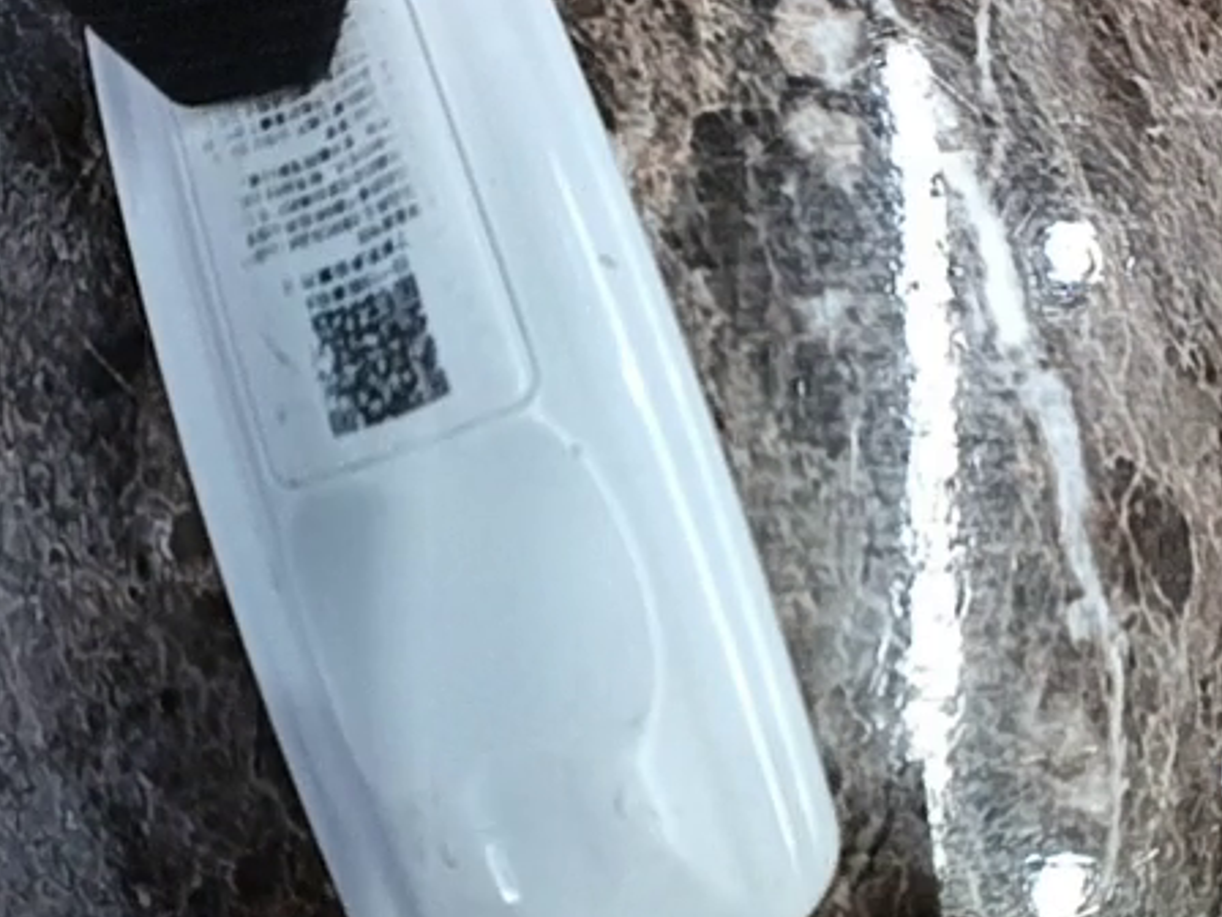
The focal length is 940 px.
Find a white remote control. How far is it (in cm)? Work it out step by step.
Position in the image: (497, 590)
Opposite edges: (206, 519), (688, 359)
Size in pixels = √((688 - 206)² + (519 - 359)²) = 508 px
Physical size ≈ 4.5 cm
Depth = focal length × physical size / size in pixels = 940 × 4.5 / 508 = 8.3 cm
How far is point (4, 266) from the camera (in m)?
0.103
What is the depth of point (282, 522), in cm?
8.0
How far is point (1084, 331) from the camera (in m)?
0.094
